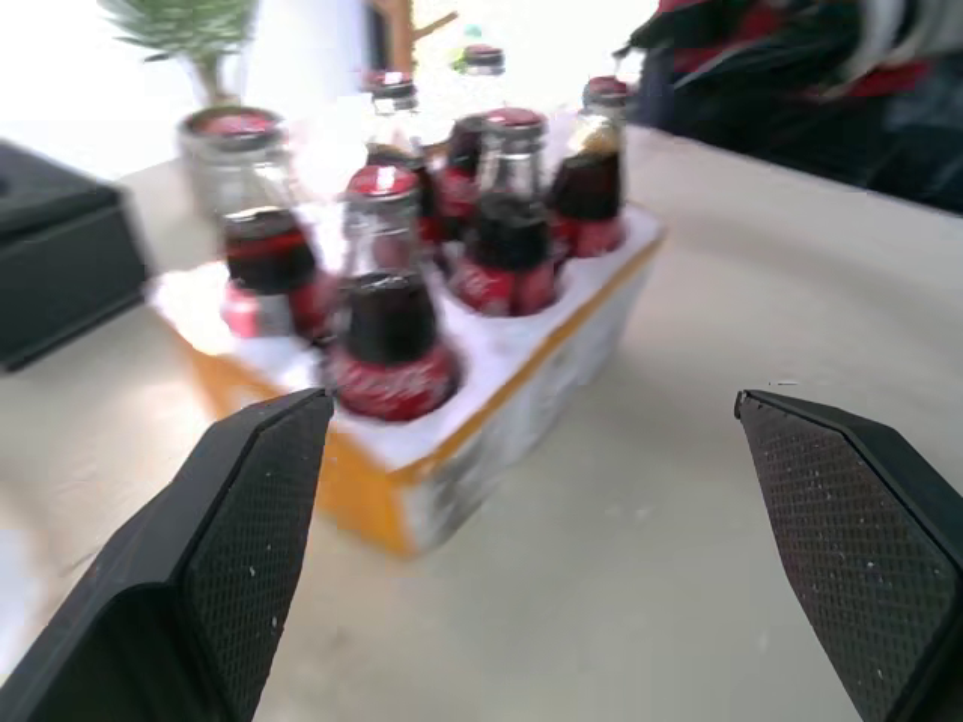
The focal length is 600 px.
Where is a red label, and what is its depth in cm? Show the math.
Location: (407, 391)
Endpoints: (335, 386), (454, 381)
Span in the image = √((454 − 335)² + (386 − 381)²) = 119 px
Physical span ≈ 5.2 cm
Depth = focal length × physical span ÷ span in the image = 600 × 5.2 ÷ 119 = 26.2 cm
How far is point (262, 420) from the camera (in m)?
0.08
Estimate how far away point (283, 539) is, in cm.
7.9
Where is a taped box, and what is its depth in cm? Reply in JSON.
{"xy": [402, 485], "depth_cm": 24.1}
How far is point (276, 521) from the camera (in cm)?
7.7
